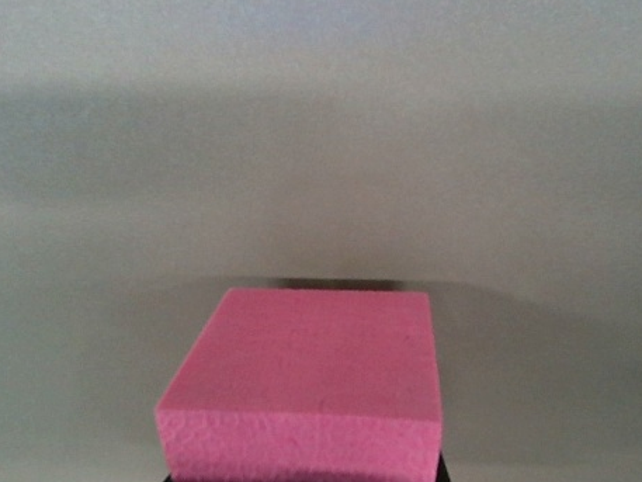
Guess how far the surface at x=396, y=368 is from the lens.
0.126 meters or so.
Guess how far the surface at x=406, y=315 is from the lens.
0.148 meters or so.
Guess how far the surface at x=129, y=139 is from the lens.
0.166 meters or so.
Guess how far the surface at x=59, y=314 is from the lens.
0.194 meters or so.
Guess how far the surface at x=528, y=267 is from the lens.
0.165 meters or so.
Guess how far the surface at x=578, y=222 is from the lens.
0.157 meters or so.
